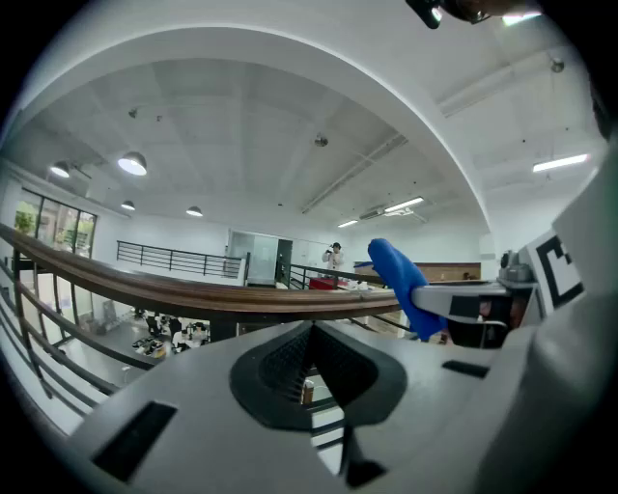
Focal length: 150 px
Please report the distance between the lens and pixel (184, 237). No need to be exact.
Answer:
507 cm from the camera.
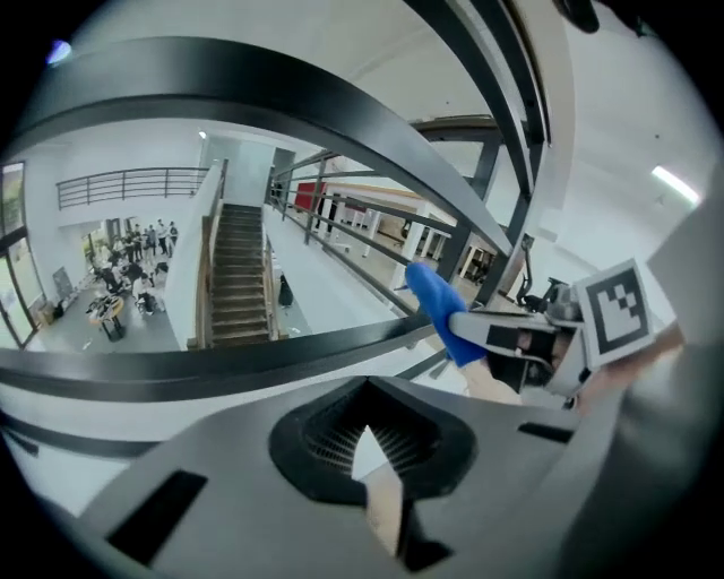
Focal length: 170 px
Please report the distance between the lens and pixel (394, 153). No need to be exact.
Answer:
16 cm from the camera.
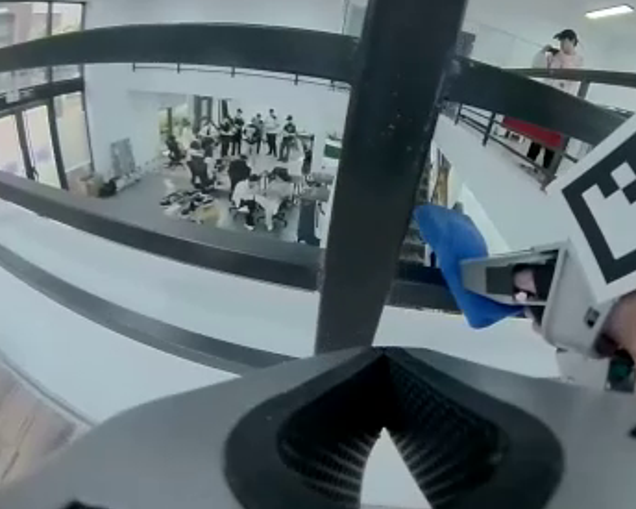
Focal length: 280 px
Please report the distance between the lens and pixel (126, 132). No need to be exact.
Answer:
669 cm from the camera.
